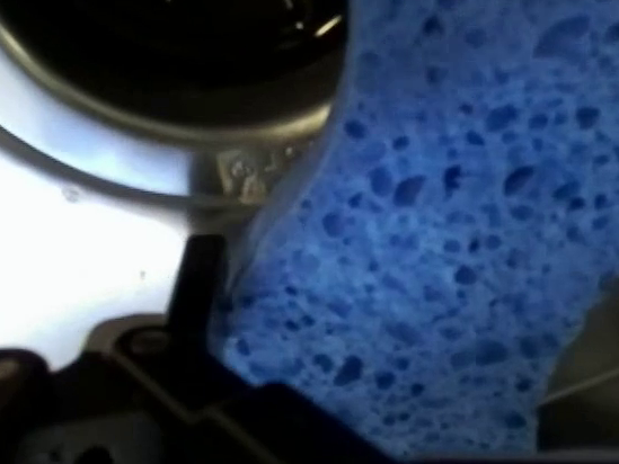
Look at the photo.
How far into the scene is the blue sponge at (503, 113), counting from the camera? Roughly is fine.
14 cm, roughly.
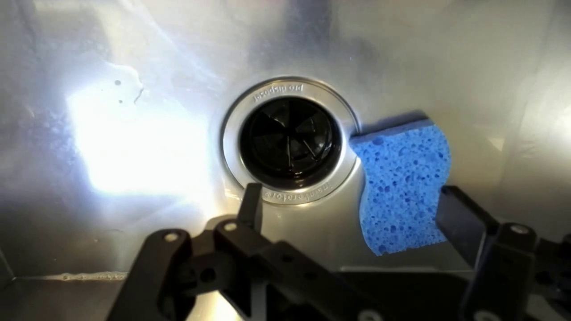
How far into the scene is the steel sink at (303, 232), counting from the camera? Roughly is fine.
32 cm, roughly.
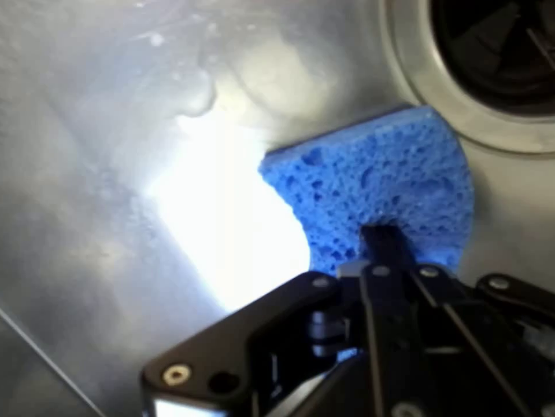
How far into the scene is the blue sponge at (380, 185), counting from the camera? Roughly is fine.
15 cm, roughly.
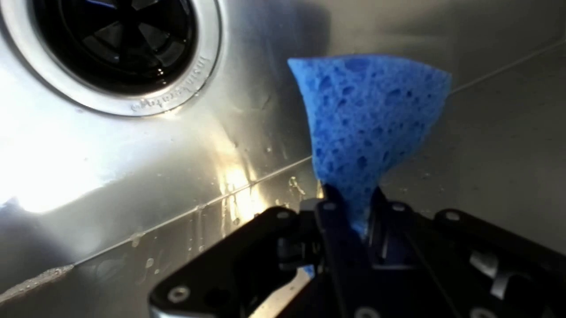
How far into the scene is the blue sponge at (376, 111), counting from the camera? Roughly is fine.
14 cm, roughly.
